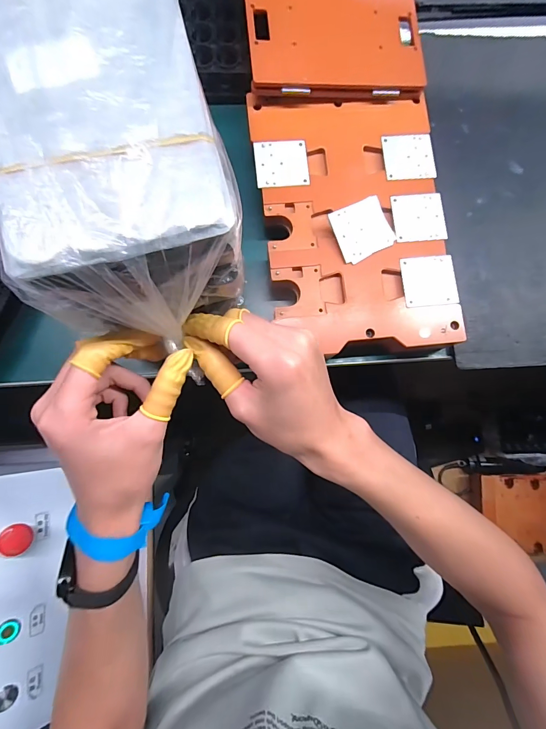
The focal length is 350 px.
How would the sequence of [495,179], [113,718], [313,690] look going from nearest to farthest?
[113,718]
[313,690]
[495,179]

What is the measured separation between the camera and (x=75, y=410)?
0.656ft

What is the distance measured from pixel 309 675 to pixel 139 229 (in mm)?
401

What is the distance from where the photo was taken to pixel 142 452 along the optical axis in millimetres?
223

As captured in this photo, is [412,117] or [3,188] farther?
[412,117]

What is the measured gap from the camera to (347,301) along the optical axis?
0.30 meters

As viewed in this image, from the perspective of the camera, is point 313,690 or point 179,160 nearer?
point 179,160

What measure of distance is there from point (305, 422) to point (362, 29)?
35.7cm

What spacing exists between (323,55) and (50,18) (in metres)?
0.24

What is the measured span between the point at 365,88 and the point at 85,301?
1.037 feet

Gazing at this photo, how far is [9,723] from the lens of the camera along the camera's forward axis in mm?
336

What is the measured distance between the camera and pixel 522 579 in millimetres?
283

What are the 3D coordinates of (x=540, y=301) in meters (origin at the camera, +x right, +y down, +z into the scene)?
(0.266, -0.063, 0.346)

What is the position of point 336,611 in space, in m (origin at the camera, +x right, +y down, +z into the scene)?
(0.071, 0.275, 0.387)

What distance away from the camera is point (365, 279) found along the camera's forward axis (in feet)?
1.00

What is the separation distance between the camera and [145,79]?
16.1 cm

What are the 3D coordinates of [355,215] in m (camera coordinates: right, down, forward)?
(0.071, -0.129, 0.301)

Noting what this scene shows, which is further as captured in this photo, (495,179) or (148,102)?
(495,179)

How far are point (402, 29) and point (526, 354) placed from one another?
32.6 cm

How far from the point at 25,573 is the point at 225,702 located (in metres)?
0.24

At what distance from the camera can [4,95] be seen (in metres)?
0.15

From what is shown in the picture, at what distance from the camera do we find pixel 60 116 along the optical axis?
0.15 metres

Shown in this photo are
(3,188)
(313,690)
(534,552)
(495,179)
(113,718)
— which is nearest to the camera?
(3,188)
